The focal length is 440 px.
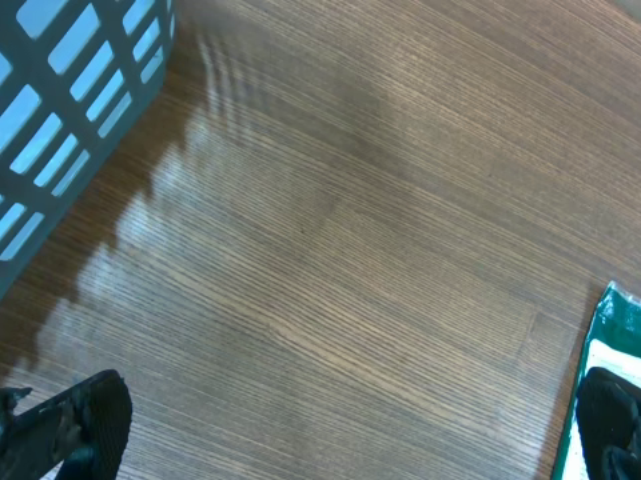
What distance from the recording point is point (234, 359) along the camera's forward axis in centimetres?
26.5

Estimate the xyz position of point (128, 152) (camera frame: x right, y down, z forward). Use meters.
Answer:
(-0.117, -0.054, 0.276)

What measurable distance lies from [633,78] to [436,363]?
0.302m

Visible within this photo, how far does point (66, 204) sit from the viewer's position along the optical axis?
0.250 m

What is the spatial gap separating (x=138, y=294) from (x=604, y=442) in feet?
0.807

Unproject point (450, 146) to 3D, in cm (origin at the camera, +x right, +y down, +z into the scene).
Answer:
(9.6, -6.9, 31.1)

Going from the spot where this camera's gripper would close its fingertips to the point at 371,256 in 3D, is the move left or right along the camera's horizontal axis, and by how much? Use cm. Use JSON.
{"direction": "right", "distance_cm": 2.8}

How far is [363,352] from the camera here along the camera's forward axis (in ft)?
0.907

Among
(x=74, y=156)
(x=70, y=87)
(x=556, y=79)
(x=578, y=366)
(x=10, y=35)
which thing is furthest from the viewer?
(x=556, y=79)

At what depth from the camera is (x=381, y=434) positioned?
0.885ft

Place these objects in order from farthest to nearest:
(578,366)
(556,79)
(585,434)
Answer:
(556,79) > (578,366) > (585,434)

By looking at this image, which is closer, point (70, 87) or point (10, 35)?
point (10, 35)

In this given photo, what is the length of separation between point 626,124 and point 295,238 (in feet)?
0.965

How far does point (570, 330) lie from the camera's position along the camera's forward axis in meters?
0.301

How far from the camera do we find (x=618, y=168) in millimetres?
332

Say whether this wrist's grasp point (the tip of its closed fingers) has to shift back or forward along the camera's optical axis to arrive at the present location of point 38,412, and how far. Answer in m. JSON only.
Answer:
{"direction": "back", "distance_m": 0.019}

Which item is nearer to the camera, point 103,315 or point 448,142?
point 103,315

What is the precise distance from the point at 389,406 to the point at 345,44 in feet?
0.826

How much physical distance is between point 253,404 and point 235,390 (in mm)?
14

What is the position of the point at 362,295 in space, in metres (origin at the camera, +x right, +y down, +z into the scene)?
(0.028, 0.036, 0.283)

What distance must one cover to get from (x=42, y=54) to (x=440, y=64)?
26.0 cm

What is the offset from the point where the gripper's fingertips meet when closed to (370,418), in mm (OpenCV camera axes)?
(25, 78, 176)

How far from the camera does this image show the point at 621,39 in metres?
0.355

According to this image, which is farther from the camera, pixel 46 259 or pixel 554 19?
pixel 554 19

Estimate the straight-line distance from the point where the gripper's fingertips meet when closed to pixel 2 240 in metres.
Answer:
0.182

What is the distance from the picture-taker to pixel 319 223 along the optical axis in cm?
28.7

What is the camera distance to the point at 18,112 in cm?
15.8
